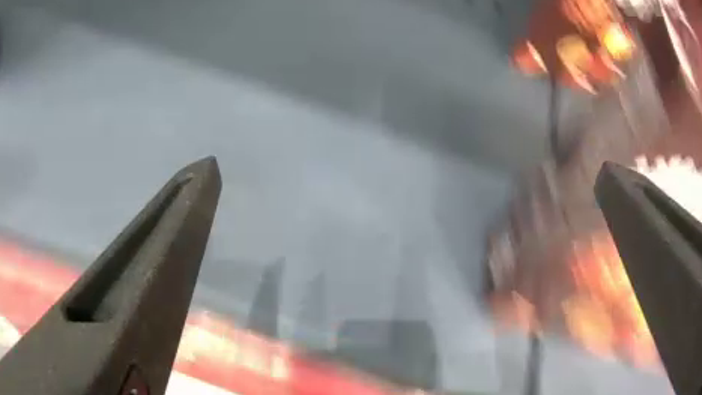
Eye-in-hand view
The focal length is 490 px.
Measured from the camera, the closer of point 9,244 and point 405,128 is point 9,244.
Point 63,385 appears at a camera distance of 6.8 cm.
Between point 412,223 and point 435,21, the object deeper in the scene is point 435,21.
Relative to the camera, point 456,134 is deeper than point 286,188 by 4.8 cm.
